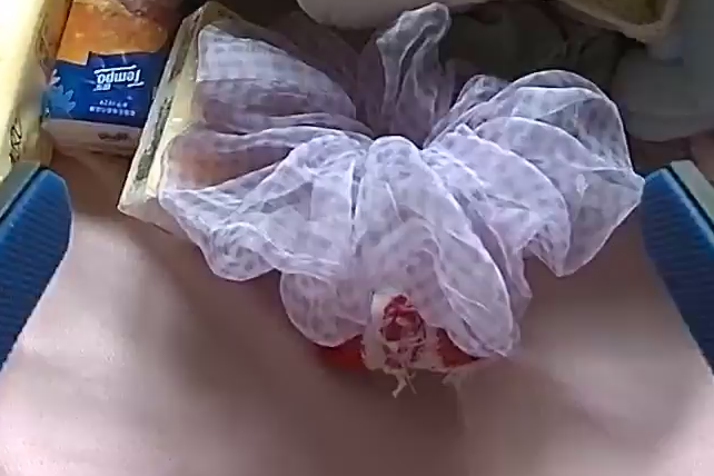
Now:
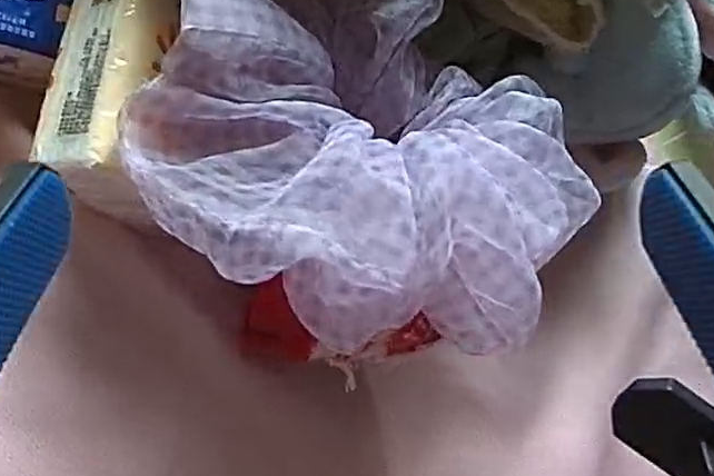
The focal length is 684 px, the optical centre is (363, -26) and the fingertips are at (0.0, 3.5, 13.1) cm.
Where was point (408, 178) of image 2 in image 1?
[354, 181]
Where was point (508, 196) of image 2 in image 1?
[489, 191]
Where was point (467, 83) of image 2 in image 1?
[487, 88]
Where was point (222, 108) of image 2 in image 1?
[232, 141]
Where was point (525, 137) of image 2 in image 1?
[523, 131]
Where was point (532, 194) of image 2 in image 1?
[516, 187]
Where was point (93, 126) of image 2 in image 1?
[152, 170]
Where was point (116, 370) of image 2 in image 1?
[211, 381]
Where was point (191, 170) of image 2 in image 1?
[201, 192]
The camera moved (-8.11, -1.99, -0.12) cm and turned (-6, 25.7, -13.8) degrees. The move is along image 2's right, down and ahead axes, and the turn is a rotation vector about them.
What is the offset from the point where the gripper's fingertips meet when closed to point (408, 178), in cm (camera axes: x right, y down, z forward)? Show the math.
Same point in image 1: (354, 181)
Lens distortion: small
Corrected for the turn = (354, 181) rotated by (6, -25.7, 13.8) degrees = (-18, 77)
Parallax in x = -18 - 408 = -426 px
Pixels from centre = -18 - 363 = -381 px
Depth = (focal length * move right - pixels from centre * move ahead) / parallax = (684 * (-8.11) - (-381) * (-0.12)) / (-426) = (-5547.24 - 45.72) / (-426) = -5592.96 / (-426) = 13.1 cm
Right of the camera = (x - centre x) * depth / focal length = (408 - 363) * 13.1 / 684 = 0.9 cm
Down from the camera = (y - centre y) * depth / focal length = (178 - (-26)) * 13.1 / 684 = 3.9 cm
Offset = (right, down, depth) - fingertips = (0.9, 3.9, 13.1) - (0.0, 3.5, 13.1) = (0.9, 0.4, 0.0) cm
Between the fingers? yes
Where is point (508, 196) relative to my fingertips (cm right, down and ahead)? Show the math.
Same point in image 1: (489, 191)
Lens distortion: small
Corrected for the turn = (489, 191) rotated by (6, -25.7, 13.8) degrees = (132, 106)
Parallax in x = 132 - 508 = -376 px
Pixels from centre = 132 - 363 = -231 px
Depth = (focal length * move right - pixels from centre * move ahead) / parallax = (684 * (-8.11) - (-231) * (-0.12)) / (-376) = (-5547.24 - 27.72) / (-376) = -5574.96 / (-376) = 14.8 cm
Right of the camera ~ 3.3 cm
Down from the camera ~ 5.1 cm
Offset = (right, down, depth) - fingertips = (3.3, 5.1, 14.8) - (0.0, 3.5, 13.1) = (3.3, 1.6, 1.7) cm
Between the fingers? no
